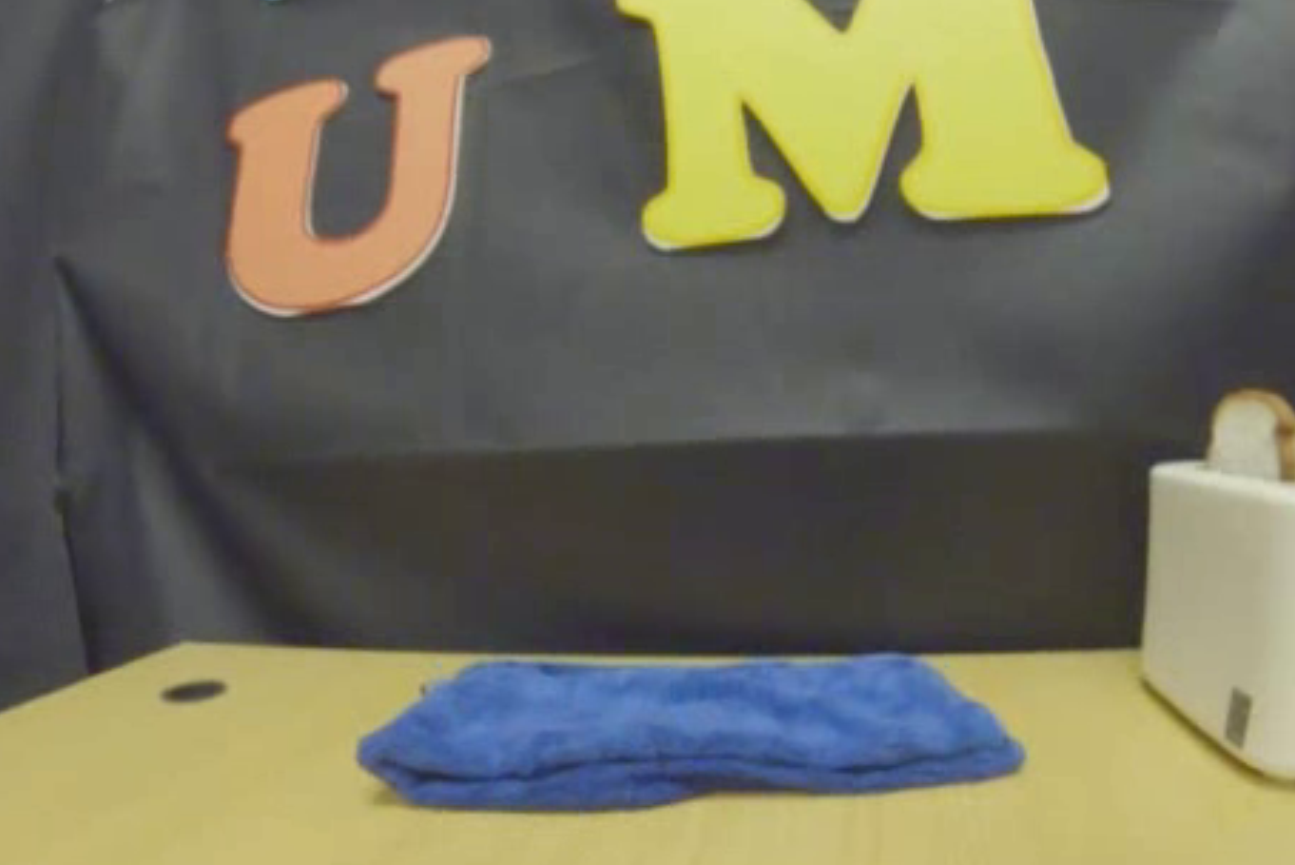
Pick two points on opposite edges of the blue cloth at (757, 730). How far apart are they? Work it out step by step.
Real size ≈ 35.9 cm
Opposite edges: (366, 739), (999, 725)
Size in the image = √((999 - 366)² + (739 - 725)²) = 633 px
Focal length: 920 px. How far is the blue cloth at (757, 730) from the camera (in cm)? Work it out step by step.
Depth = focal length · real size / size in the image = 920 · 35.9 / 633 = 52.2 cm
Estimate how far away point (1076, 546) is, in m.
0.612
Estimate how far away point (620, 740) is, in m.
0.490
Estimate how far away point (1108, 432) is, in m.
0.578
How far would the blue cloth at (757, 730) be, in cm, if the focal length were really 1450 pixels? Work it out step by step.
Depth = focal length · real size / size in the image = 1450 · 35.9 / 633 = 82.2 cm
